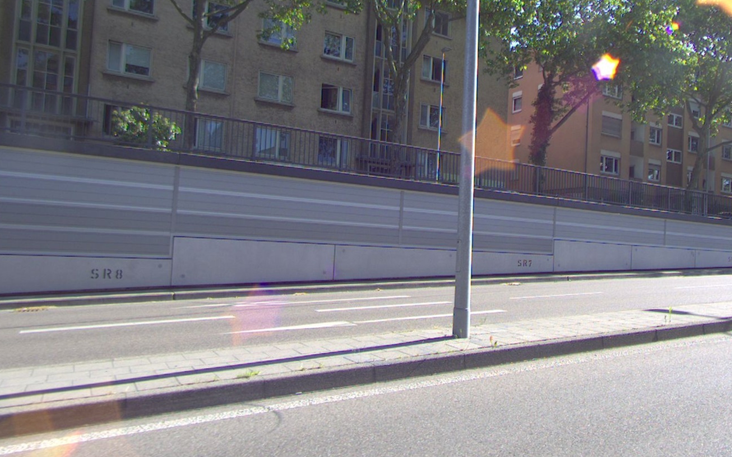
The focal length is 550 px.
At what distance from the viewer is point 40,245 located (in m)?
11.8

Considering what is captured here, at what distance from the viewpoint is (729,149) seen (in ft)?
152

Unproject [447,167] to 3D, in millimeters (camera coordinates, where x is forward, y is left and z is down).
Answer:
(33044, -4966, -3523)

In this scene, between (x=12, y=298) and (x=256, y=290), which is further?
(x=256, y=290)

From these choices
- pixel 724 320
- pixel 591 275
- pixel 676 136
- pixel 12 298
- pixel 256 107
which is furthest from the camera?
pixel 676 136

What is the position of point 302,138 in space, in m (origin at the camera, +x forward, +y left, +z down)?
(28.94, 3.26, -4.53)

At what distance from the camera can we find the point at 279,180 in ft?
46.1

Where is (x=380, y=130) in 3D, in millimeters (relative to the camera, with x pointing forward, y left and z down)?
(33821, -904, -5797)

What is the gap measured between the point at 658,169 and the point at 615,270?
91.0 ft

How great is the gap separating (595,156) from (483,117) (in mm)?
10359

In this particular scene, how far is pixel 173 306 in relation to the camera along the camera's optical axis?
1052cm

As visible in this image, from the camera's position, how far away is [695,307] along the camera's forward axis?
813 cm

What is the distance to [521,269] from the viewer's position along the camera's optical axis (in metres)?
17.9

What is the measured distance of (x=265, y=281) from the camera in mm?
13736

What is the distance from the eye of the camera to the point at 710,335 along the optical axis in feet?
22.5

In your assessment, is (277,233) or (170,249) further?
(277,233)

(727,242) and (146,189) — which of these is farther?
(727,242)

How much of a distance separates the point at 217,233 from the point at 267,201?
1.42 meters

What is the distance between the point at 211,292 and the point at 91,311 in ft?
9.81

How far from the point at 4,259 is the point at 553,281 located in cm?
1324

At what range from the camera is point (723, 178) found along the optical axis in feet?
156

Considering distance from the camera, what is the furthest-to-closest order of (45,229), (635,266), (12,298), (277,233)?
(635,266), (277,233), (45,229), (12,298)

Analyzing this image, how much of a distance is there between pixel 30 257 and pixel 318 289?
6028mm
